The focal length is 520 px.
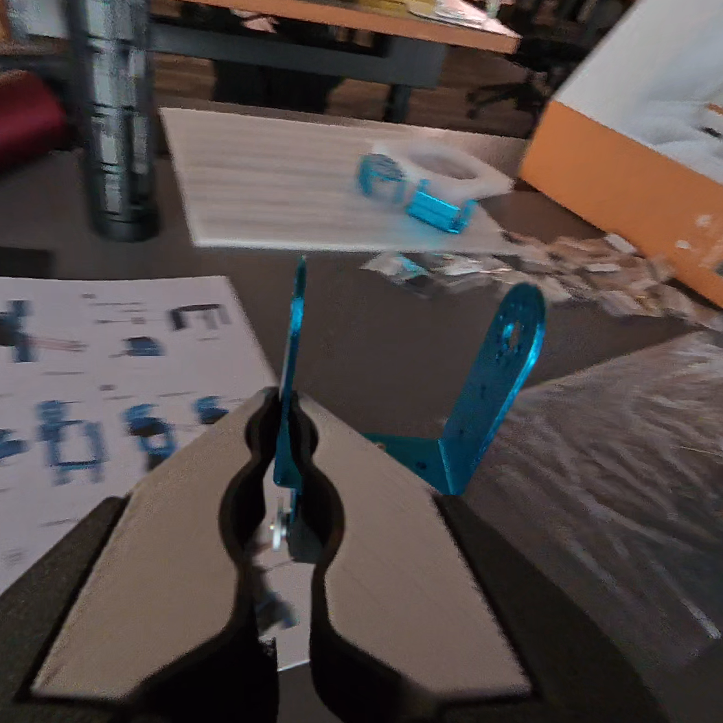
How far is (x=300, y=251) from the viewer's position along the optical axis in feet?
1.51

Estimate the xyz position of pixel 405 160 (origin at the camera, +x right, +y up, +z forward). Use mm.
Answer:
(38, 206, 614)

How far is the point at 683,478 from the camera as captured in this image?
0.36 meters

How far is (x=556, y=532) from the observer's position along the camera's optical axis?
30.0cm

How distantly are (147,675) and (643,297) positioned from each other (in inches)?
22.48

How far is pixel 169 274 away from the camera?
1.274ft

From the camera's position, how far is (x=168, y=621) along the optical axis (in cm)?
6.4

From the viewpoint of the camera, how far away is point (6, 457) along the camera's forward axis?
0.23 metres

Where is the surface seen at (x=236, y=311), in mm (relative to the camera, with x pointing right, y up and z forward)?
(-93, 32, 375)

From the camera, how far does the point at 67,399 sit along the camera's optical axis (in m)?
0.27

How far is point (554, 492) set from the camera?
32.3 centimetres

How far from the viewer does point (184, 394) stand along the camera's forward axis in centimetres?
30.1

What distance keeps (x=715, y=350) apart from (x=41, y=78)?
0.65m

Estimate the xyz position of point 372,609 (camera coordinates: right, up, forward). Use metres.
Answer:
(0.001, -0.036, 0.070)
